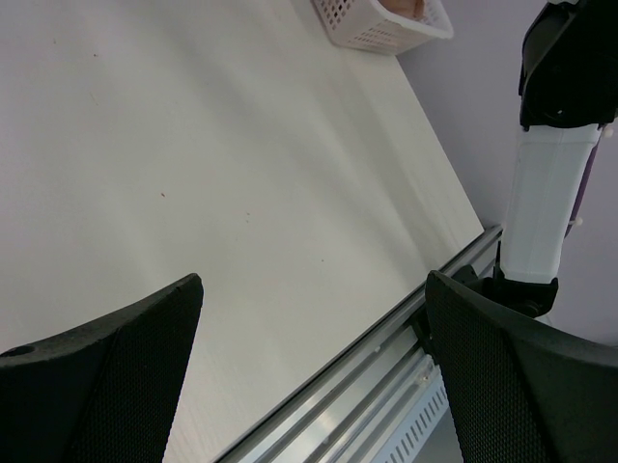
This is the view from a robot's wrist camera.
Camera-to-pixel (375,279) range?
It's about 0.465 metres away.

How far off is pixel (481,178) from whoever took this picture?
Depth: 0.754 metres.

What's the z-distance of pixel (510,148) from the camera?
Roughly 0.706 metres from the viewpoint.

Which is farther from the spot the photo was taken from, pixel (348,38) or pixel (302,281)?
Farther: pixel (348,38)

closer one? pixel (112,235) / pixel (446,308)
pixel (446,308)

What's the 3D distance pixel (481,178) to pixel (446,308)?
My estimate is 0.705 metres.

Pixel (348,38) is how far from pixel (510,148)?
roughly 0.370 metres

